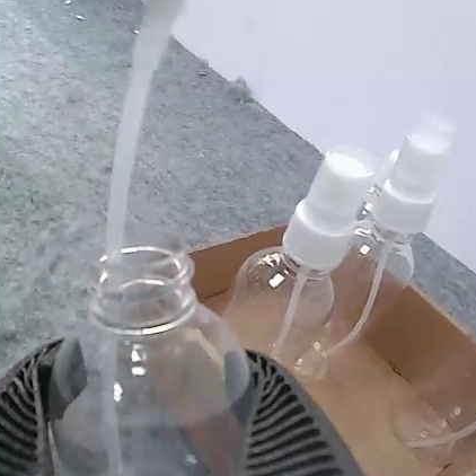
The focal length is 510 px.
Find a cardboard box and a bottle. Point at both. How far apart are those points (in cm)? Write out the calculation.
Cardboard box: pixel (385, 380), depth ≈ 35.3 cm
Bottle: pixel (149, 397), depth ≈ 10.5 cm
Difference across the image ≈ 16.0 cm
Depth difference = 35.3 − 10.5 = 24.8 cm
Distance = √(difference across the image² + depth difference²) = √(16.0² + 24.8²) = 29.5 cm
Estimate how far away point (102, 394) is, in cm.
10.5
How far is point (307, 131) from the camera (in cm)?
60.8
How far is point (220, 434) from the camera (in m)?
0.10
